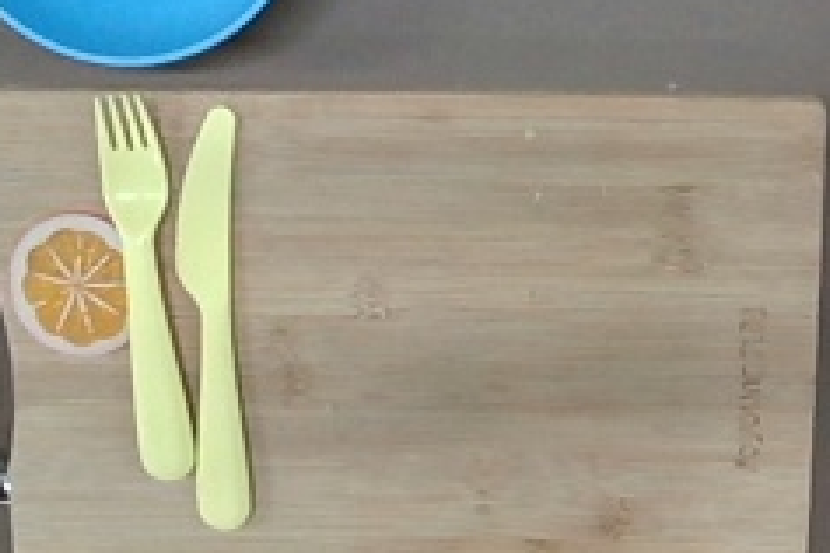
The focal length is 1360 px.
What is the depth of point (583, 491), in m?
0.553
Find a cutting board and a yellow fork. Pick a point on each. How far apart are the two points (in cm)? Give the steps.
Cutting board: at (527, 313), depth ≈ 54.0 cm
Yellow fork: at (131, 155), depth ≈ 52.4 cm
Gap across the image ≈ 16.5 cm
Depth gap = 54.0 - 52.4 = 1.6 cm
Distance = sqrt(gap across the image^2 + depth gap^2) = sqrt(16.5^2 + 1.6^2) = 16.6 cm
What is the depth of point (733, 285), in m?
0.538
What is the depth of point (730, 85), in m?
0.539
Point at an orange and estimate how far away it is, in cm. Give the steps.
Position in the image: (68, 271)
Edges: (68, 215), (68, 351)
Size in pixels = 351 - 215 = 136 px
True size ≈ 5.5 cm
Depth = focal length * true size / size in pixels = 1360 * 5.5 / 136 = 55.0 cm
